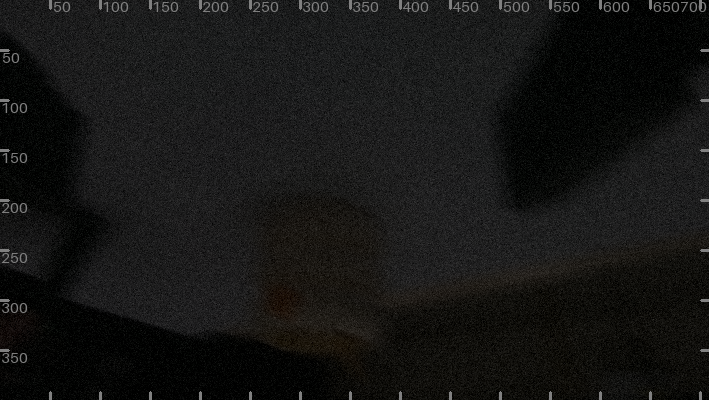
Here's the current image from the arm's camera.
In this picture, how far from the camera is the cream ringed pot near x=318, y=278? 0.304 meters
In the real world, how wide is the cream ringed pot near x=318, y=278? 0.097 meters
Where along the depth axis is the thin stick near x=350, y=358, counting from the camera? 0.348 meters
